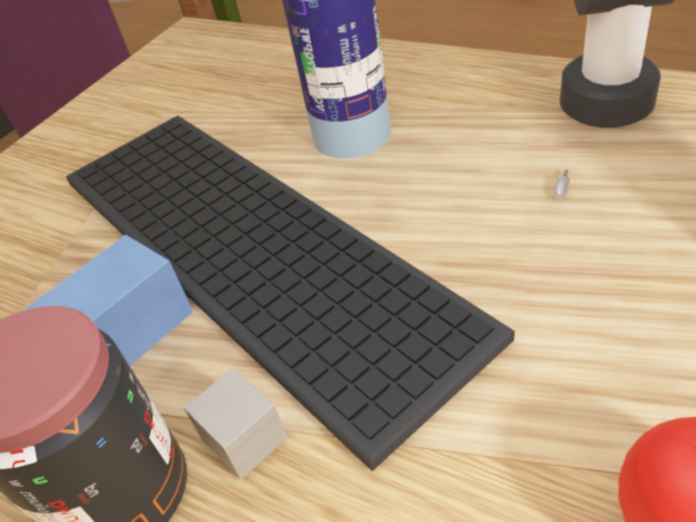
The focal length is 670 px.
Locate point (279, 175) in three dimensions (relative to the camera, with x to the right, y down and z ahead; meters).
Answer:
(-0.063, -0.079, 0.615)

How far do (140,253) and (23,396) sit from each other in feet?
0.610

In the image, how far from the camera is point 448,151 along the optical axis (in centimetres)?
60.3

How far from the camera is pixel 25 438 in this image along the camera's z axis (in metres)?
0.295

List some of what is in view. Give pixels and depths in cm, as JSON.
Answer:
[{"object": "block", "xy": [237, 423], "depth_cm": 38.6}, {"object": "plug", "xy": [561, 186], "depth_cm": 53.1}, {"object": "keyboard", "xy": [297, 286], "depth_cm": 48.6}]

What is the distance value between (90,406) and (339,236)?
0.250 m

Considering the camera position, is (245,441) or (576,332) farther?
(576,332)

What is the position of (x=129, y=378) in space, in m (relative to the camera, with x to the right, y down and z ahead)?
(-0.112, 0.060, 0.342)

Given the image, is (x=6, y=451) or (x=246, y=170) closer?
(x=6, y=451)

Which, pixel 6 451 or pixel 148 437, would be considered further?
pixel 148 437

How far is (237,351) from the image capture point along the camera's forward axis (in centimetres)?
47.3

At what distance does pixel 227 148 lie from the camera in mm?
635

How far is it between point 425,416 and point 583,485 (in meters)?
0.095

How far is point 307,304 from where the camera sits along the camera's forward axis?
1.548ft

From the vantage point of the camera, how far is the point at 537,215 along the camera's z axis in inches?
20.74

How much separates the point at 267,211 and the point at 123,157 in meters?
0.188

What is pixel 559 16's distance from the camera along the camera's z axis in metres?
2.489

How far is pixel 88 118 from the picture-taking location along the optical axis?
0.748 meters
